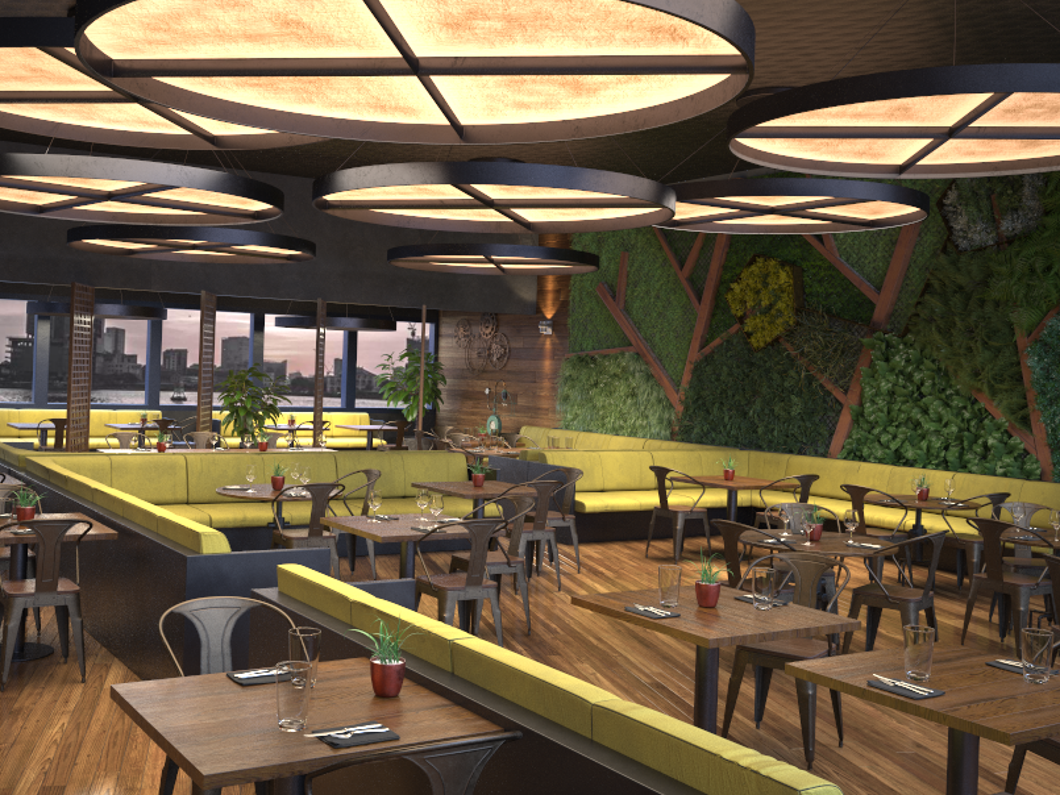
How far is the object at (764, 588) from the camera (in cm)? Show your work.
Opposite edges: (762, 567), (765, 610)
Actual span ≈ 19.6 cm
Apparent span = √((765 - 762)² + (610 - 567)²) = 43 px
Focal length ≈ 1170 px
Depth = focal length × actual span / apparent span = 1170 × 19.6 / 43 = 533.3 cm
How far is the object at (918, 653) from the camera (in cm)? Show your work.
Opposite edges: (919, 625), (914, 681)
Actual span ≈ 19.8 cm
Apparent span = √((919 - 914)² + (681 - 625)²) = 56 px
Depth = focal length × actual span / apparent span = 1170 × 19.8 / 56 = 413.7 cm
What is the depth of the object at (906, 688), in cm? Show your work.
Opposite edges: (869, 678), (937, 697)
Actual span ≈ 24.2 cm
Apparent span = √((937 - 869)² + (697 - 678)²) = 71 px
Depth = focal length × actual span / apparent span = 1170 × 24.2 / 71 = 398.8 cm
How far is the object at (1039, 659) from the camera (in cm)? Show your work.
Opposite edges: (1038, 628), (1033, 683)
Actual span ≈ 19.5 cm
Apparent span = √((1038 - 1033)² + (683 - 628)²) = 55 px
Depth = focal length × actual span / apparent span = 1170 × 19.5 / 55 = 414.8 cm
